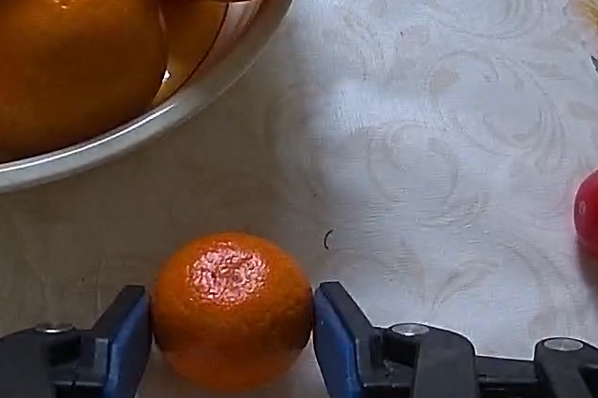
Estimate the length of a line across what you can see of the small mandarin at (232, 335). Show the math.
Actual size ~ 3.4 cm
Opposite edges: (232, 232), (232, 392)
Size in the image = 392 - 232 = 160 px
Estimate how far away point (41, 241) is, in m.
0.17
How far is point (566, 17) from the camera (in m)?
0.25
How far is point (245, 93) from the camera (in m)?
0.21
